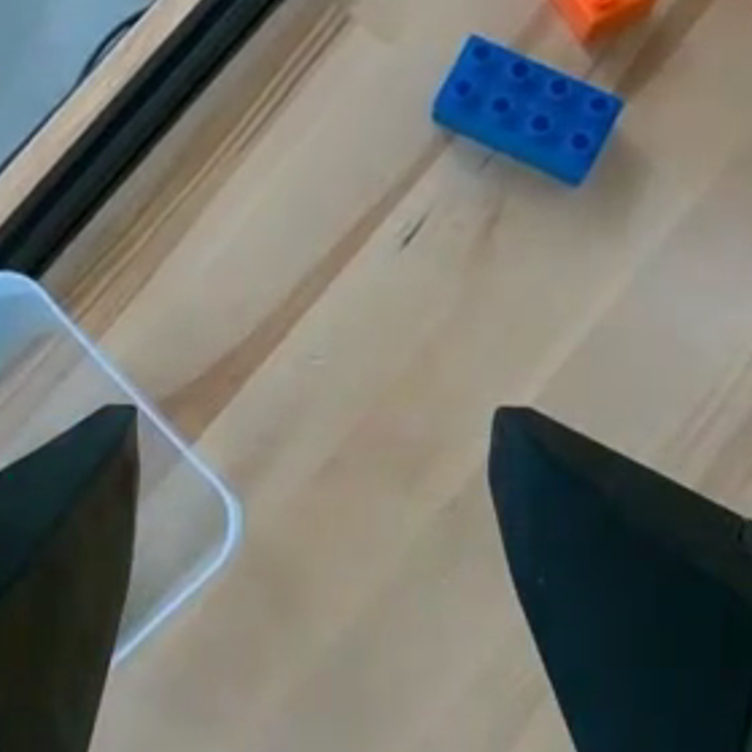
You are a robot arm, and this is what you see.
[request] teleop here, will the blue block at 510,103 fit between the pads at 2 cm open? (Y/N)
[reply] N
